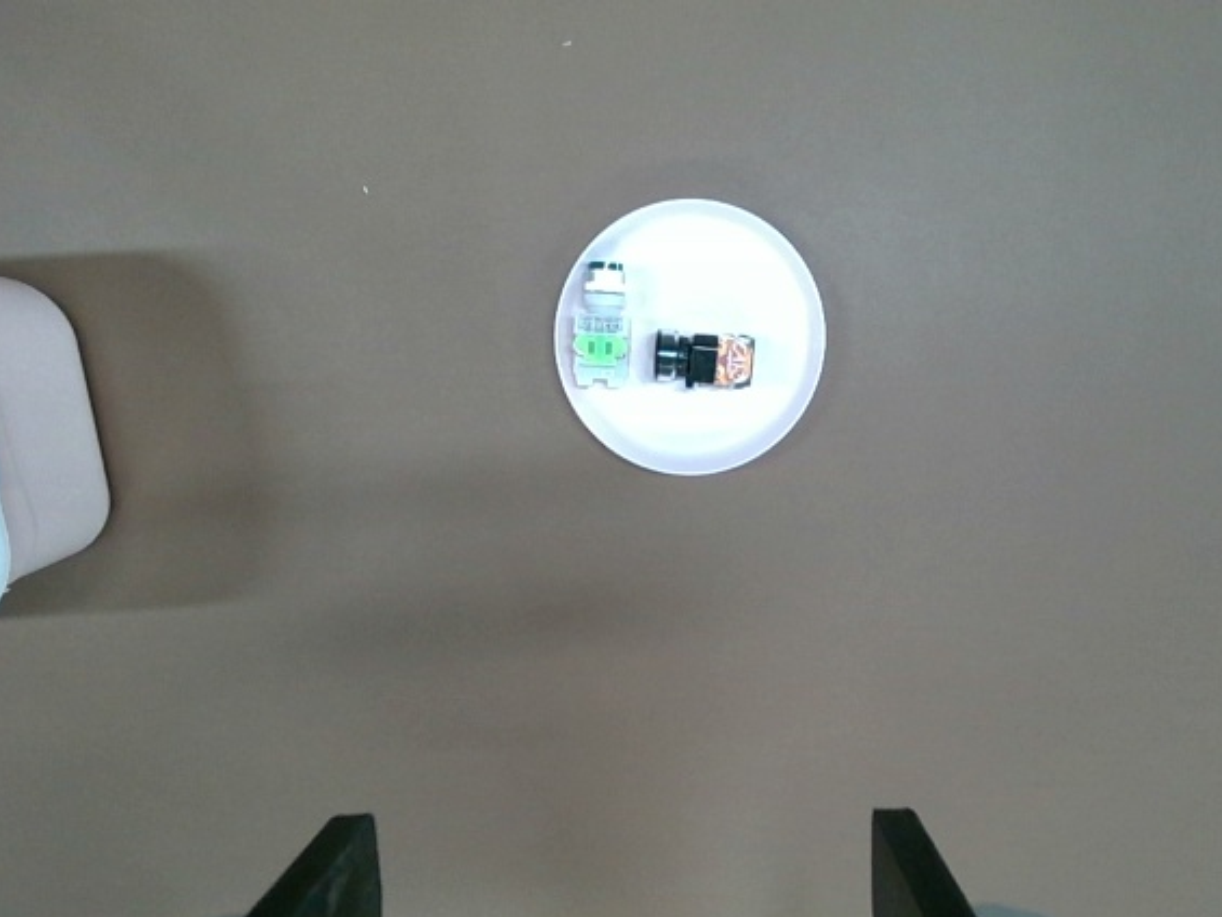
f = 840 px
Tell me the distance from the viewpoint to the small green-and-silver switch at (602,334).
It's about 0.558 metres away.
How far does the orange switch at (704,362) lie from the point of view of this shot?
Approximately 0.564 metres.
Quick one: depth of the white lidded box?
About 0.523 metres.
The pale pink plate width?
Close to 0.185 metres.
